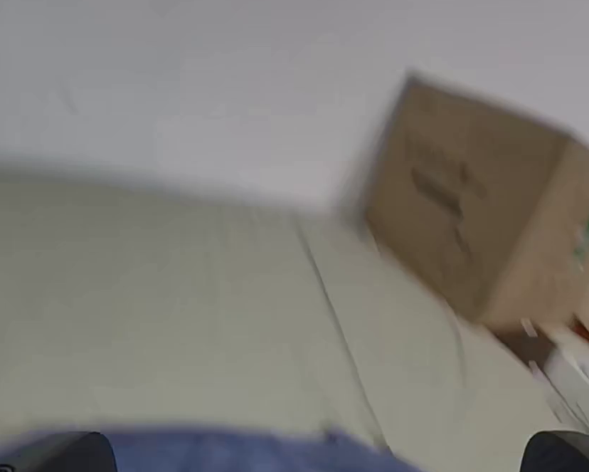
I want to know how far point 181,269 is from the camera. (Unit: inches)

about 30.5 inches

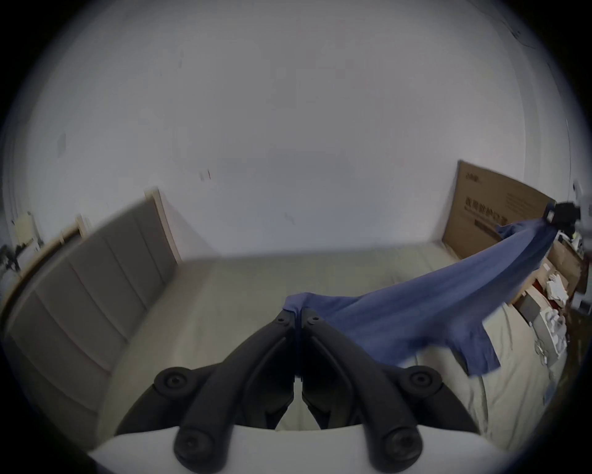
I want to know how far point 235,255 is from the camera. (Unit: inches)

about 31.5 inches

